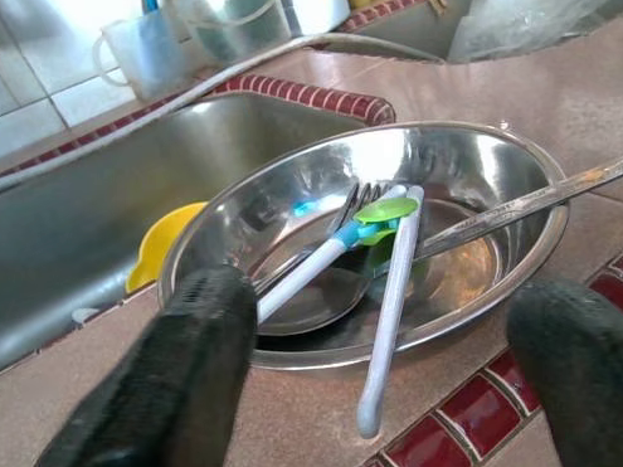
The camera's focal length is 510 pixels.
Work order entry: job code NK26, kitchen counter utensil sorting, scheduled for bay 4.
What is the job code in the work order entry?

The job code is NK26.

How far is the long metal handle at pixel (594, 174) from the fork at pixel (350, 199)?

10.9 centimetres

Can you tell how far the long metal handle at pixel (594, 174) is from the camera?

15.6 centimetres

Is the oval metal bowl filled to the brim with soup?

No, the bowl isn't filled with soup.

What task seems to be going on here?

A gripper seems to be reaching for utensils in a metal bowl beside a sink, perhaps to pick one up or put one down.

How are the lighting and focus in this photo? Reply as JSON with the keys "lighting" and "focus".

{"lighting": "daylight-like, with bright reflections on the metal", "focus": "somewhat soft, with the nearest gripper fingers blurry"}

